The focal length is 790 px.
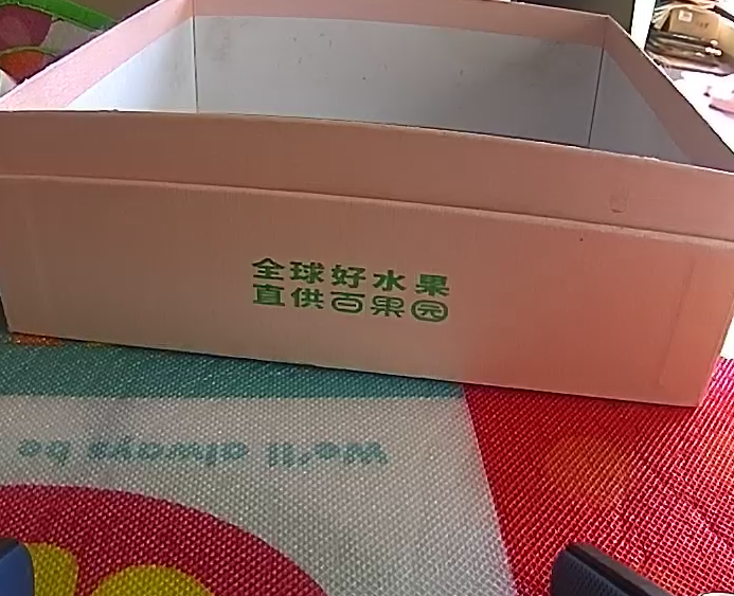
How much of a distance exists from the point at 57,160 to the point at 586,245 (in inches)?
5.12

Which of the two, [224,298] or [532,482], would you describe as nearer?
[532,482]

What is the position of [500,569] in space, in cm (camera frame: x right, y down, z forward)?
(2.8, 5.5, 15.4)

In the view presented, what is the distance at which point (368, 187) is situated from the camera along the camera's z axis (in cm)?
18.1

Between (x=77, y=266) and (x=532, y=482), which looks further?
(x=77, y=266)

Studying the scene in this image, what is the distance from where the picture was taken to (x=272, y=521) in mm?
162

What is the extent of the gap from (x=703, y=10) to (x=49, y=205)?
3.379 meters

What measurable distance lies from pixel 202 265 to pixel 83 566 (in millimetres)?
81

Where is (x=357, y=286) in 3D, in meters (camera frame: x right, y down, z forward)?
(-0.002, -0.003, 0.193)

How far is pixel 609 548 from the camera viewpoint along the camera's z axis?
0.527ft

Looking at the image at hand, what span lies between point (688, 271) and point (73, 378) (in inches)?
6.29

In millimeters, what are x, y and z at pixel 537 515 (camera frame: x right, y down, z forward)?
(38, 47, 168)

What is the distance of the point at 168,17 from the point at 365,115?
0.102 metres

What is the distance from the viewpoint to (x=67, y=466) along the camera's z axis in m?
0.171

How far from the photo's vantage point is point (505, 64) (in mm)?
347

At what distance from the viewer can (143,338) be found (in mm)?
209

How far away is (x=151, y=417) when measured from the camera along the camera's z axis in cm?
18.8

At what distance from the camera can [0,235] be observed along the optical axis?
0.195 meters

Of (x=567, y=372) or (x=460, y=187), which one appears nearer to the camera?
(x=460, y=187)

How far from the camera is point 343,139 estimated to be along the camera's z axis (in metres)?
0.177

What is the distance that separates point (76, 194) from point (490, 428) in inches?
4.67
